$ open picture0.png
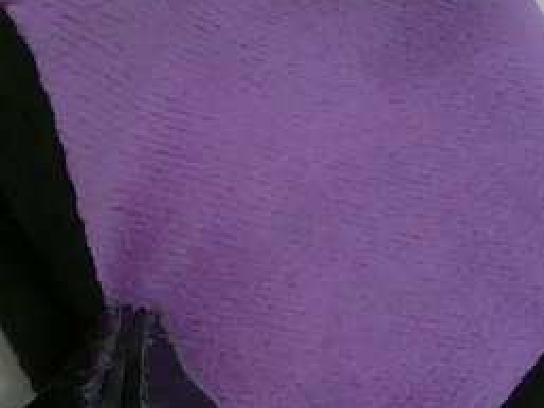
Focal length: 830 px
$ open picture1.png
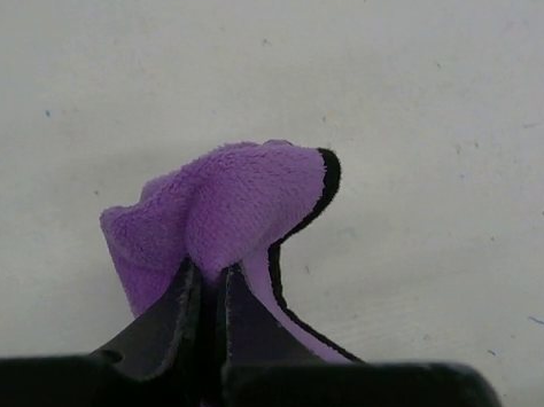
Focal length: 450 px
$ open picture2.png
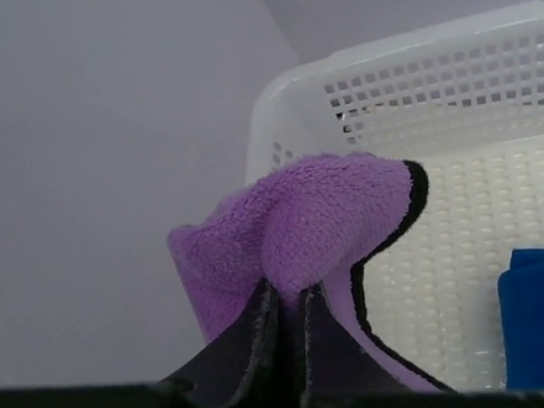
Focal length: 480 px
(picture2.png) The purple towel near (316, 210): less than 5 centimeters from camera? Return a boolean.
False
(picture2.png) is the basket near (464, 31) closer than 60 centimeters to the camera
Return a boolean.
True
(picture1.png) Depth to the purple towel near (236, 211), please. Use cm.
About 12.9 centimeters
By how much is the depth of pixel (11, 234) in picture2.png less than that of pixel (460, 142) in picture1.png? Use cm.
13.6 centimeters
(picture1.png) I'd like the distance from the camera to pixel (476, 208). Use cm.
About 32.6 centimeters
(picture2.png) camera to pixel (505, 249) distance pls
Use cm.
About 33.1 centimeters
